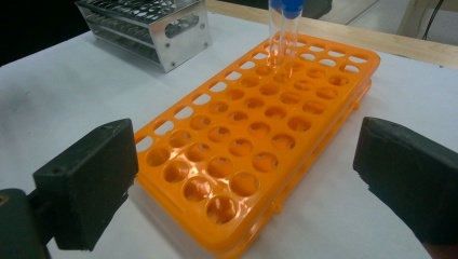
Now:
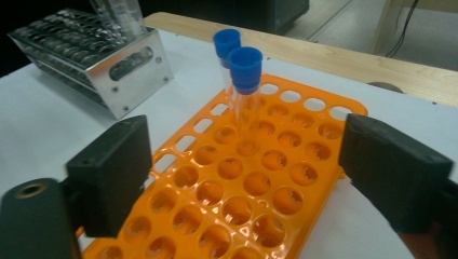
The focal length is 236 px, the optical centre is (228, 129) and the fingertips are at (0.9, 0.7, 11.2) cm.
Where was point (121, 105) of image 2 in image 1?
[170, 60]
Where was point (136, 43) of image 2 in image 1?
[188, 8]
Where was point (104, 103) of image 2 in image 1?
[157, 57]
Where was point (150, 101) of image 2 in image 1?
[192, 61]
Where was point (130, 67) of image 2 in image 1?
[180, 28]
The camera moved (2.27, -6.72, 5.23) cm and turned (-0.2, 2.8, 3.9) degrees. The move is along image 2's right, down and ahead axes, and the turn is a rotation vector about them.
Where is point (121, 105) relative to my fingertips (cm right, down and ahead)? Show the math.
Same point in image 1: (170, 60)
Lens distortion: small
Without the rotation = (170, 60) rotated by (0.2, -2.8, -3.9) degrees = (153, 63)
Parallax in y = 63 − 105 = -42 px
Pixels from centre = 63 − 129 = -66 px
Depth = (focal length × move down − pixels from centre × move ahead) / parallax = (236 × (-6.72) − (-66) × 5.23) / (-42) = (-1585.92 − (-345.18)) / (-42) = -1240.74 / (-42) = 29.5 cm
Right of the camera = (x − centre x) × depth / focal length = (121 − 228) × 29.5 / 236 = -13.4 cm
Down from the camera = (y − centre y) × depth / focal length = (105 − 129) × 29.5 / 236 = -3.0 cm
Offset = (right, down, depth) − fingertips = (-13.4, -3.0, 29.5) − (0.9, 0.7, 11.2) = (-14.3, -3.7, 18.3) cm
Would closing now pinch that exact spot? no
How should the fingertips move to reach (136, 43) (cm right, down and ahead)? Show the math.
Same point in image 1: (188, 8)
Lens distortion: small
Without the rotation = (188, 8) rotated by (0.2, -2.8, -3.9) degrees = (168, 9)
Parallax in y = 9 − 43 = -34 px
Pixels from centre = 9 − 129 = -120 px
Depth = (focal length × move down − pixels from centre × move ahead) / parallax = (236 × (-6.72) − (-120) × 5.23) / (-34) = (-1585.92 − (-627.6)) / (-34) = -958.32 / (-34) = 28.2 cm
Right of the camera = (x − centre x) × depth / focal length = (136 − 228) × 28.2 / 236 = -11.0 cm
Down from the camera = (y − centre y) × depth / focal length = (43 − 129) × 28.2 / 236 = -10.3 cm
Offset = (right, down, depth) − fingertips = (-11.0, -10.3, 28.2) − (0.9, 0.7, 11.2) = (-11.9, -11.0, 17.0) cm
Would closing now pinch that exact spot? no
